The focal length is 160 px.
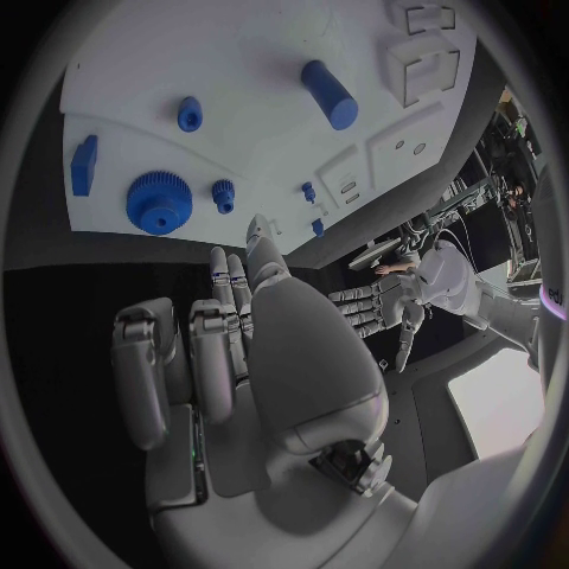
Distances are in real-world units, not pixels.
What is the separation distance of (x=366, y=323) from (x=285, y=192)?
0.226 meters

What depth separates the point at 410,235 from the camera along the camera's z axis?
113.8cm

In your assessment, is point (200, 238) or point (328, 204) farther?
point (328, 204)

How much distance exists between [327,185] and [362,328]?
0.200m

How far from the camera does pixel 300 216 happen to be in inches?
8.55

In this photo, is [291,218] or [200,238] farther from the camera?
[291,218]

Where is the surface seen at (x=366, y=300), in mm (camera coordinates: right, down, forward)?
(158, 23, 266)

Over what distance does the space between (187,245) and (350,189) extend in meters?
0.217

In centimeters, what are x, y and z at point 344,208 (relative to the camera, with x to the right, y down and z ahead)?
(10.3, -9.9, 23.5)

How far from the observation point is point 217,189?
0.117 meters

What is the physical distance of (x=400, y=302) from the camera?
0.799ft

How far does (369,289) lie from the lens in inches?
10.50

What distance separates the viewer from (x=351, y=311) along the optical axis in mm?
260

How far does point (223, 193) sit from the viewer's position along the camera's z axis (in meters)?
0.119

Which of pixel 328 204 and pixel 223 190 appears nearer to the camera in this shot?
pixel 223 190

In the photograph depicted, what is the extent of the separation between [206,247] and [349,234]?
1.099 feet

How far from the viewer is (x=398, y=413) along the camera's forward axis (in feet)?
5.677

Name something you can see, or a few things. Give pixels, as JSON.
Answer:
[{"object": "blue gear", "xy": [159, 200]}]
